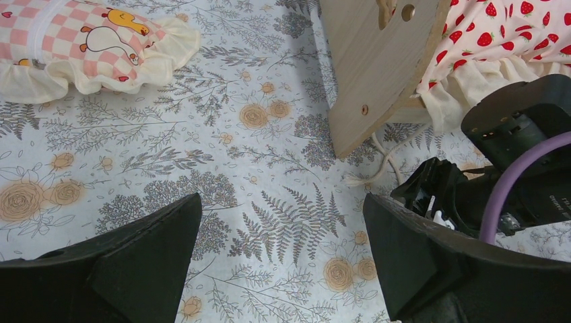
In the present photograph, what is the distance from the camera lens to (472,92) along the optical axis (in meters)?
0.31

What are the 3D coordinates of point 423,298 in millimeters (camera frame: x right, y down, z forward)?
(41, 40, 85)

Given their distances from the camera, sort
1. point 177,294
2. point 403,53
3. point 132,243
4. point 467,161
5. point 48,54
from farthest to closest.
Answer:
point 467,161
point 48,54
point 403,53
point 177,294
point 132,243

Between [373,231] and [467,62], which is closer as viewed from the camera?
[373,231]

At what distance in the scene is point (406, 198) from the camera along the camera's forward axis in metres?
0.35

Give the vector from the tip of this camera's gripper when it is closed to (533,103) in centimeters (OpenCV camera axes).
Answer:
(17.0, -6.0, 4.5)

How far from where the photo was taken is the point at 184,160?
1.191ft

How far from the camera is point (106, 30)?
327 mm

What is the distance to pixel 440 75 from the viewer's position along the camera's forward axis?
0.33 meters

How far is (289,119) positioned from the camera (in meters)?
0.42

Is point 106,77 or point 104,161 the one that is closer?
point 106,77

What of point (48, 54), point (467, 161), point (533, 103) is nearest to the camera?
point (533, 103)

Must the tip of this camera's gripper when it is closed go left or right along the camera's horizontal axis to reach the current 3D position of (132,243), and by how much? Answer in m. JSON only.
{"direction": "left", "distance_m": 0.043}

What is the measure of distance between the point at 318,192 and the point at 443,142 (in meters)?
0.25

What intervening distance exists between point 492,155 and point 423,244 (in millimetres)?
189

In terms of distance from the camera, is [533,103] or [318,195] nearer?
[533,103]

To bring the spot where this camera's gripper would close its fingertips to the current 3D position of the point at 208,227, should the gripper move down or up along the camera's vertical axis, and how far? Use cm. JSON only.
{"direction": "down", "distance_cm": 5.5}

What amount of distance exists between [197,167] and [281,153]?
0.366 feet

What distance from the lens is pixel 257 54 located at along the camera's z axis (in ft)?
1.48

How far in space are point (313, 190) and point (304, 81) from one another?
0.587ft

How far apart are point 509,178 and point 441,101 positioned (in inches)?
5.68

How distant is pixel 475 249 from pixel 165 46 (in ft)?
1.36

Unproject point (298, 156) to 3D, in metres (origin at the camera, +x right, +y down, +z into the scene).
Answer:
(0.016, -0.011, 0.404)

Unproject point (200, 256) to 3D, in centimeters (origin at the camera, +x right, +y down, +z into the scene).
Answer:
(-9.8, 10.4, 32.8)

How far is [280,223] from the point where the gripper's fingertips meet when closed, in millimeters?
222

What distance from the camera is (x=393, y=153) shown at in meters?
0.45

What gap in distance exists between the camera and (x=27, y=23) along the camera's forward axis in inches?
11.94
